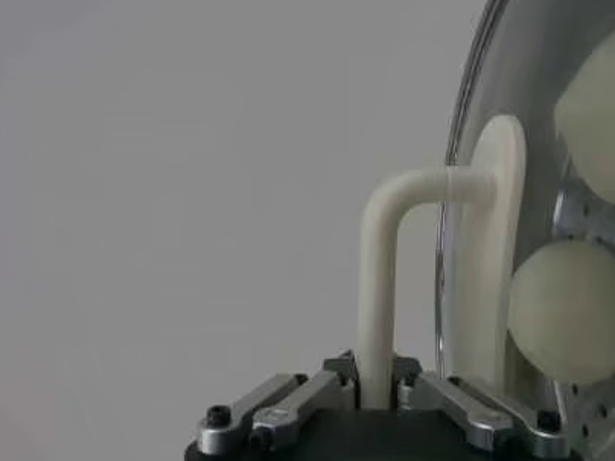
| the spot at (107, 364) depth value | 52 cm |
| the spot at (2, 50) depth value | 48 cm |
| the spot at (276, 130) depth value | 47 cm |
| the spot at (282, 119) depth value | 47 cm |
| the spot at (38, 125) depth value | 48 cm |
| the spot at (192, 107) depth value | 47 cm |
